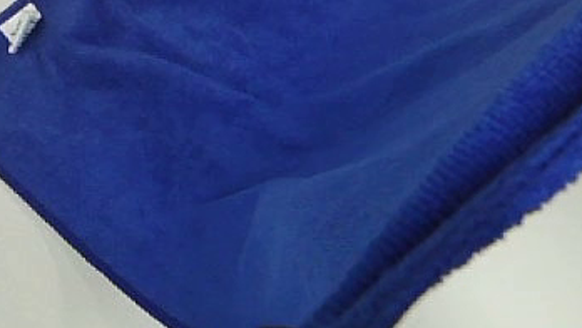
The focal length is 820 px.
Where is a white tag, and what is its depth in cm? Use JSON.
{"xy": [20, 29], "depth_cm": 50.9}
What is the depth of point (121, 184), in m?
0.475
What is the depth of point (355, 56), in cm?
48.7
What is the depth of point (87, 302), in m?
0.465
